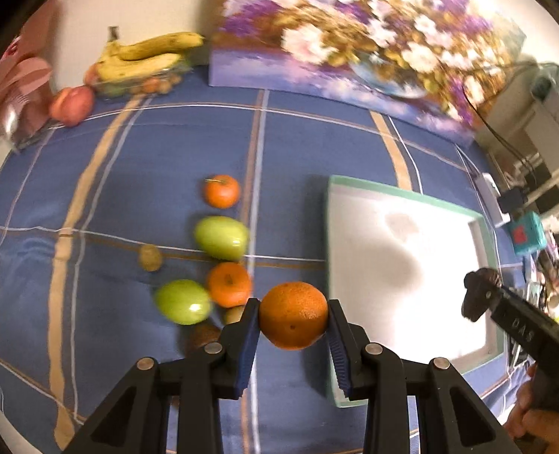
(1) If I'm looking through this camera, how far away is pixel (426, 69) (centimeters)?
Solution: Roughly 28.7 centimeters.
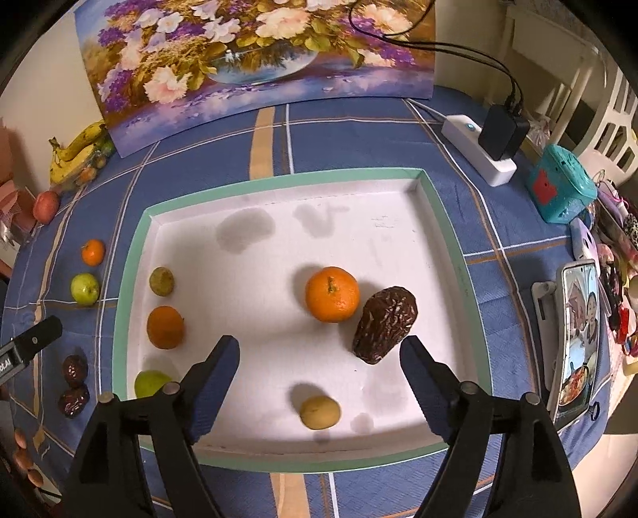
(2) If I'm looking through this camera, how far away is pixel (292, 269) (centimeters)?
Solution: Roughly 20.2 centimeters.
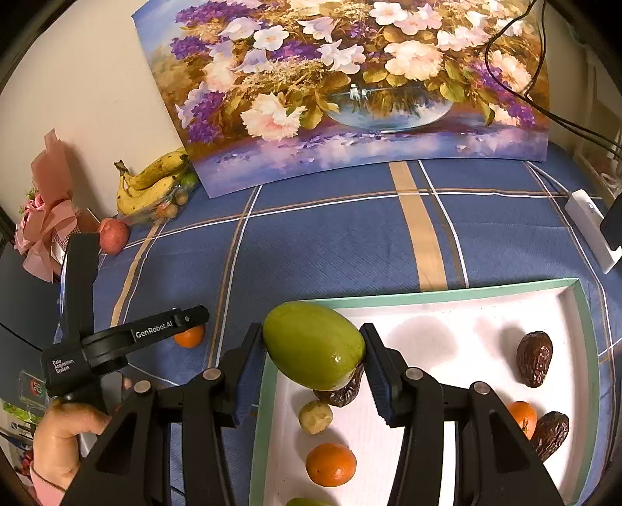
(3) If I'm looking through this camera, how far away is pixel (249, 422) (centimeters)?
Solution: Roughly 17.2 centimeters.
